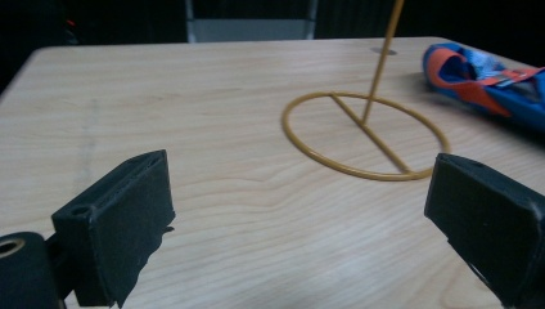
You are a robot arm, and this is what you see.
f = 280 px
Okay, the surface at x=217, y=156 versus the surface at x=205, y=246: which one's closer to the camera?
surface at x=205, y=246
What is the distance between the camera and the surface at x=436, y=207? Measure in cm. Number only.
8.9
What's the distance to the surface at x=392, y=238 from the camera position? Measure in cm. Number only.
17.1
Which is the far one, the surface at x=113, y=232 or the surface at x=486, y=115?
surface at x=486, y=115
From the camera, how far is the surface at x=462, y=184? Measure in cm. Number only.
7.8
